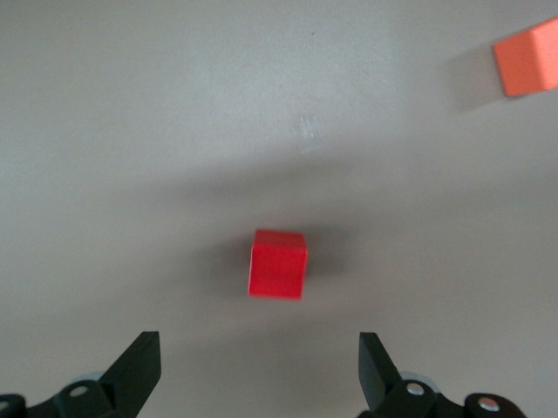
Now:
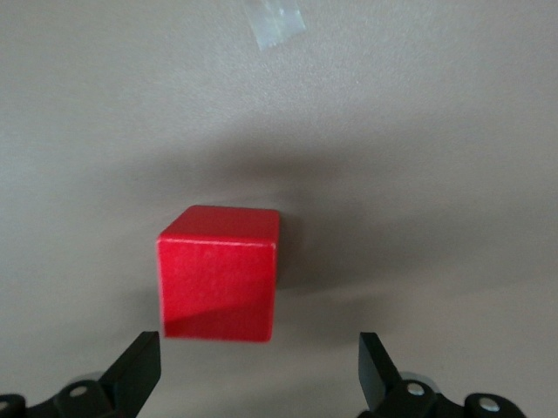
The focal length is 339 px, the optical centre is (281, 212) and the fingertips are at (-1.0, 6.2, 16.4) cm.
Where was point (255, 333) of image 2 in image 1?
[293, 295]
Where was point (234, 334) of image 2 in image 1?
[284, 295]
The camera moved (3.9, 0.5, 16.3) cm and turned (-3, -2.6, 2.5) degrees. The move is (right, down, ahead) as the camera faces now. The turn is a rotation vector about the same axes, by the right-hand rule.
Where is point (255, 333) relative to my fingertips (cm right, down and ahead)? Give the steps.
In image 1: (293, 295)
Lens distortion: small
Corrected for the turn = (293, 295) rotated by (3, 2.6, -2.5) degrees = (311, 276)
Shift in y = 276 − 333 = -57 px
Pixels from centre = 276 − 212 = 64 px
Depth = (focal length × move down − pixels from centre × move ahead) ÷ shift = (339 × 0.5 − 64 × 16.3) ÷ (-57) = (169.5 − 1043.2) ÷ (-57) = -873.7 ÷ (-57) = 15.3 cm
Right of the camera = (x − centre x) × depth ÷ focal length = (255 − 281) × 15.3 ÷ 339 = -1.2 cm
Down from the camera = (y − centre y) × depth ÷ focal length = (333 − 212) × 15.3 ÷ 339 = 5.5 cm
Offset = (right, down, depth) − fingertips = (-1.2, 5.5, 15.3) − (-1.0, 6.2, 16.4) = (-0.2, -0.7, -1.1) cm
Would closing now pinch that exact spot? yes
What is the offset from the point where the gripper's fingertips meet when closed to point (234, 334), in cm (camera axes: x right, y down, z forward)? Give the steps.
In image 1: (284, 295)
Lens distortion: small
Corrected for the turn = (284, 295) rotated by (3, 2.6, -2.5) degrees = (302, 276)
Shift in x = 302 − 234 = 68 px
Pixels from centre = 302 − 281 = 21 px
Depth = (focal length × move right − pixels from centre × move ahead) ÷ shift = (339 × 3.9 − 21 × 16.3) ÷ 68 = (1322.1 − 342.3) ÷ 68 = 979.8 ÷ 68 = 14.4 cm
Right of the camera = (x − centre x) × depth ÷ focal length = (234 − 281) × 14.4 ÷ 339 = -2.0 cm
Down from the camera = (y − centre y) × depth ÷ focal length = (334 − 212) × 14.4 ÷ 339 = 5.2 cm
Offset = (right, down, depth) − fingertips = (-2.0, 5.2, 14.4) − (-1.0, 6.2, 16.4) = (-1.0, -1.0, -2.0) cm
Would closing now pinch that exact spot? maybe
